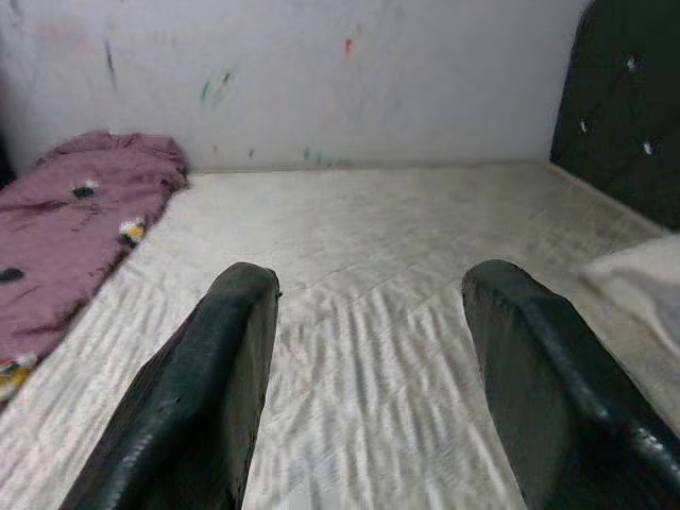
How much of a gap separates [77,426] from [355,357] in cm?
38.4

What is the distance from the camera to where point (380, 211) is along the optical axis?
1.132 meters

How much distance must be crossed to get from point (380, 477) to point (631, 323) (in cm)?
52.0

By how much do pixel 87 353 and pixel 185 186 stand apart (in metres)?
0.724

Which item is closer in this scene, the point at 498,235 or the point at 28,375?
the point at 28,375

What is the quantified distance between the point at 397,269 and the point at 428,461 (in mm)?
429

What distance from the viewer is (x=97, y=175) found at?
47.98 inches

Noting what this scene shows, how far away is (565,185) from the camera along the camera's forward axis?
50.05 inches

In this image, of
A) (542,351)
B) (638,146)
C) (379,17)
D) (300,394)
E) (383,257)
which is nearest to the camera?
(542,351)

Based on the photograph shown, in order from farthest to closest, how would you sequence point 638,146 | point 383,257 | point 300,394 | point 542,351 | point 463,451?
point 638,146
point 383,257
point 300,394
point 463,451
point 542,351

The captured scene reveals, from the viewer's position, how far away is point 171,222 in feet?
3.624

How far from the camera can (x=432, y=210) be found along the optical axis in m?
1.132

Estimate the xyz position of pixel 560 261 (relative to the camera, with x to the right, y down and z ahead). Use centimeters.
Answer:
(45.9, 2.3, 89.4)

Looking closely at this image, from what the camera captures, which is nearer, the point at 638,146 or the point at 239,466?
the point at 239,466

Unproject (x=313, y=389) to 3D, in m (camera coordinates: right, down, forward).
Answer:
(-0.035, 0.194, 0.606)

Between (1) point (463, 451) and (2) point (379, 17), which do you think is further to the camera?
(2) point (379, 17)

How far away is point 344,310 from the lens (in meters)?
0.762

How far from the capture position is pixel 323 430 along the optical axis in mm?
545

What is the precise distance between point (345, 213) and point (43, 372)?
723 mm

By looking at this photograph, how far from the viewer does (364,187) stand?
50.83 inches

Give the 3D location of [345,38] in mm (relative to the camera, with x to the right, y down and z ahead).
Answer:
(20, -634, 1290)

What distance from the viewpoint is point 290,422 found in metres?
0.558

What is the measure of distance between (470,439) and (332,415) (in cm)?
17.4
